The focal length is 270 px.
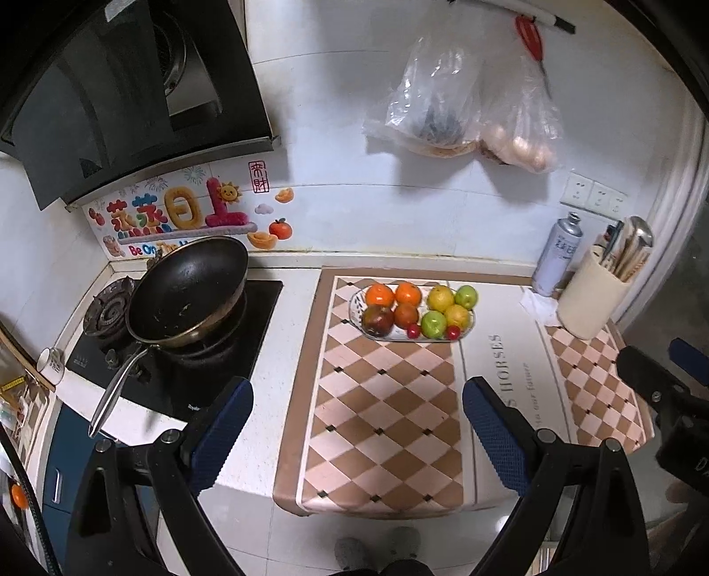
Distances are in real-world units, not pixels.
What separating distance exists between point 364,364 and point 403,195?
1.229ft

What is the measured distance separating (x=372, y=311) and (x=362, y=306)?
0.269 feet

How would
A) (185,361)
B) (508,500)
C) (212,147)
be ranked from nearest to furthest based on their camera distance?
(508,500)
(212,147)
(185,361)

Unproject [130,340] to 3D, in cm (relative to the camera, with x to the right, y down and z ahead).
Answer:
(-62.1, 10.9, 54.8)

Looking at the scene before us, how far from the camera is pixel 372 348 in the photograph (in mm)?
549

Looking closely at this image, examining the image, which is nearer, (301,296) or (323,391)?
(323,391)

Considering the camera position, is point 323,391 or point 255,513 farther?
point 255,513

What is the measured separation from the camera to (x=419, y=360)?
1.728 feet

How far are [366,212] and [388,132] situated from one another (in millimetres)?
210

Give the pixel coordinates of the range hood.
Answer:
(111, 98)

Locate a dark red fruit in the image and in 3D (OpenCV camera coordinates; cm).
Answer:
(378, 320), at (4.1, 3.8, 52.1)

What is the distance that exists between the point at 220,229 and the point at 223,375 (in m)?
0.395

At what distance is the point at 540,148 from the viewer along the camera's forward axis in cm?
35.2

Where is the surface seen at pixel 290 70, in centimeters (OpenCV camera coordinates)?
(-12.7, -43.8, 36.9)

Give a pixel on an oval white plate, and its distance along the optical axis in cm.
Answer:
[357,301], 61.0 cm

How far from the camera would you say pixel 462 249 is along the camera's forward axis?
2.185 ft

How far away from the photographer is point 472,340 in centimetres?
55.3

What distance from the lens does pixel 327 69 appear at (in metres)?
0.370

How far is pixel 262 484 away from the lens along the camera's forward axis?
35.9 cm

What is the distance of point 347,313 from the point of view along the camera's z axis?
61.2 centimetres

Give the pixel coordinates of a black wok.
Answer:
[188, 295]
